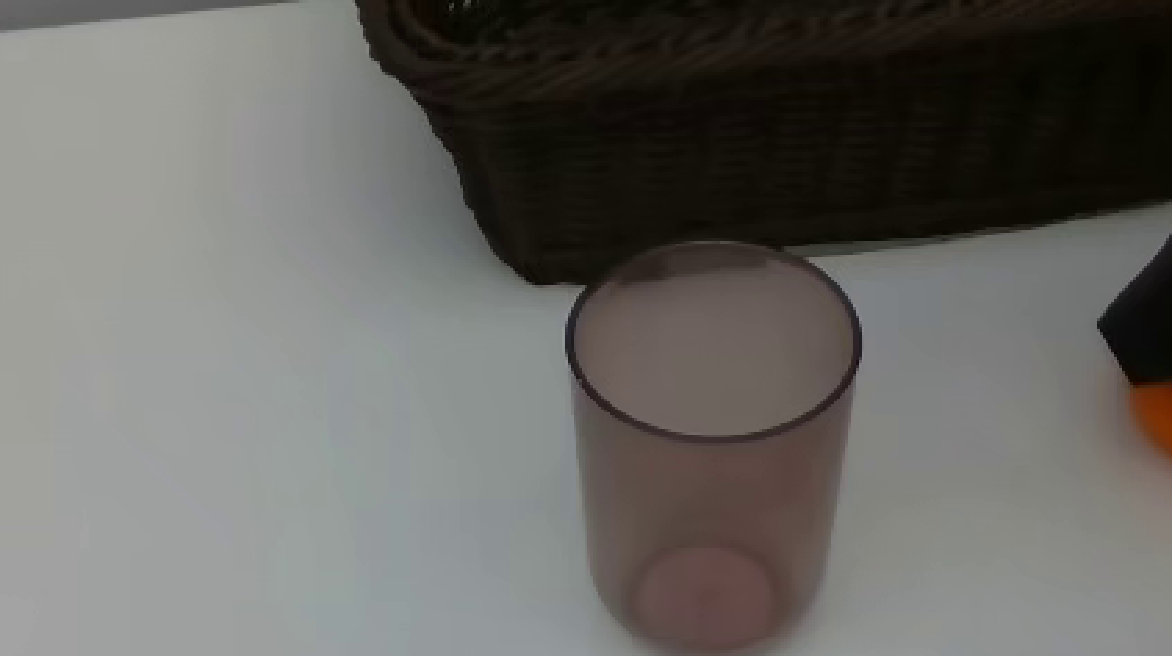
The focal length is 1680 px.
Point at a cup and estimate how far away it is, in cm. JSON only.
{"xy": [713, 350], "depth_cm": 42.8}
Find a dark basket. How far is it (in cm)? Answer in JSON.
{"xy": [658, 40], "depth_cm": 46.7}
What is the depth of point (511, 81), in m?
0.466
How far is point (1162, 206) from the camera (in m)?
0.571
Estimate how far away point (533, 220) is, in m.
0.527
